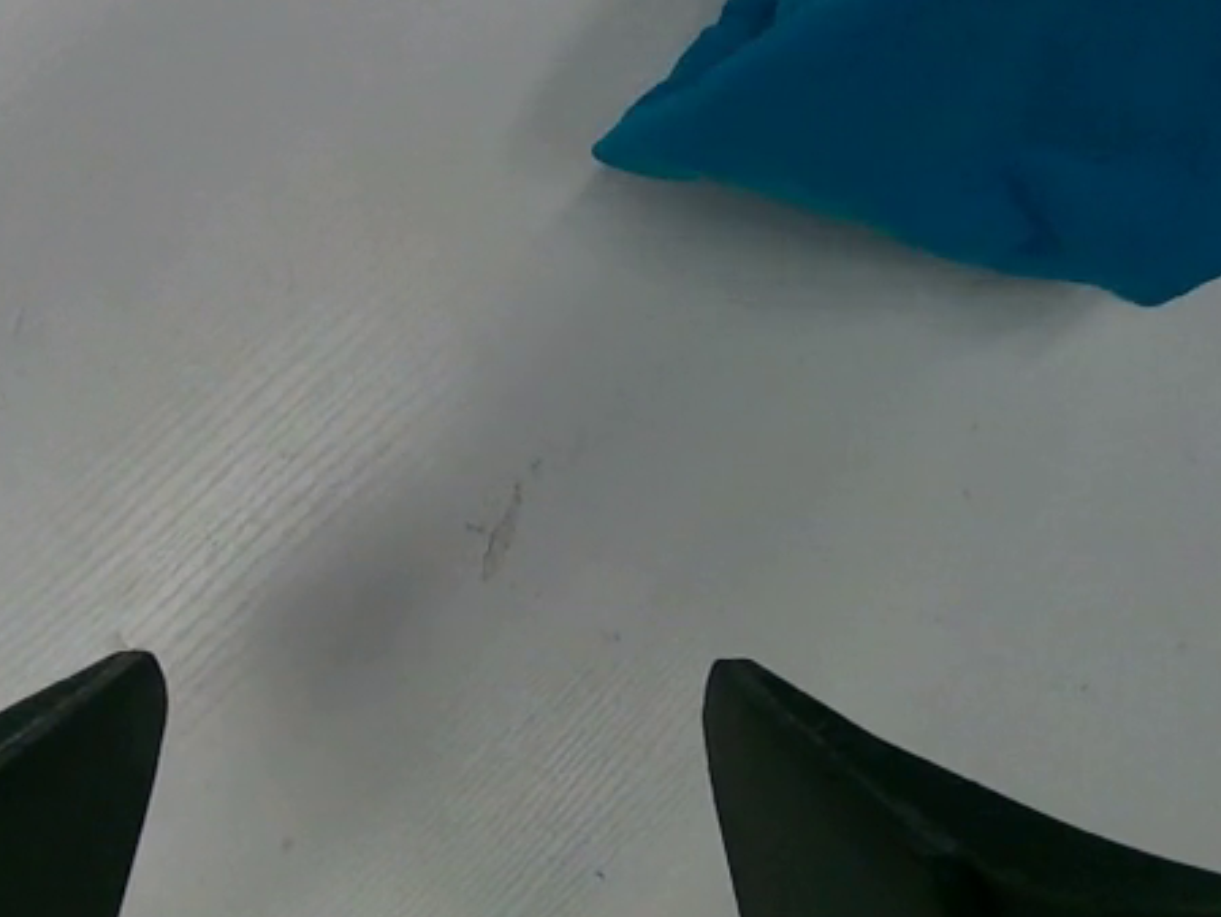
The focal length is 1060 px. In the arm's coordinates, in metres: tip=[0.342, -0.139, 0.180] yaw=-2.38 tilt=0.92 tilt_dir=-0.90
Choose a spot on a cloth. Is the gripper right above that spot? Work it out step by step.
Cloth: pixel (1083, 85)
Going straight down, the gripper lands at: (389, 631)
Gap right in the image ≈ 0.168 m
Gap up in the image ≈ 0.138 m
Image right, in the arm's axes = (cos(yaw), sin(yaw)) = (cos(-2.38), sin(-2.38)) = (-0.724, -0.690)
Image up, in the arm's axes = (-sin(yaw), cos(yaw)) = (0.690, -0.724)
Move = gap right × image right + gap up × image up = 0.168 × (-0.724, -0.690) + 0.138 × (0.690, -0.724) = (-0.026, -0.216) m
New position = tip + move = (0.342, -0.139) + (-0.026, -0.216) = (0.316, -0.355) m
Length of the move = √((-0.026)² + (-0.216)²) = 0.218 m
Lined up (within 0.02 m)? 0.218 ≥ 0.02, so no
